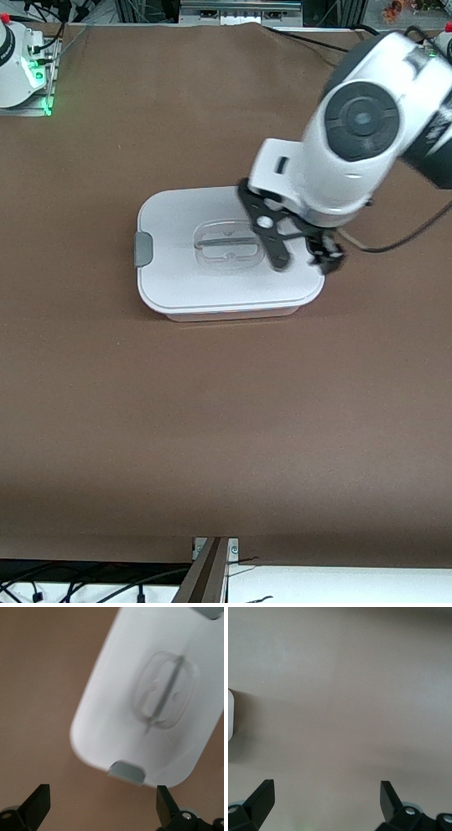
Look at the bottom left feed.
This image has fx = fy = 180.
Operator: Does the grey clip seen at (126, 773) stretch wider than 70 millimetres? (yes/no)
Robot: No
Operator: distance from camera to the grey clip seen at (126, 773) in mm?
Robot: 305 millimetres
Operator: From end to end, how long is the grey clip seen at (126, 773) in mm?
Robot: 62 millimetres
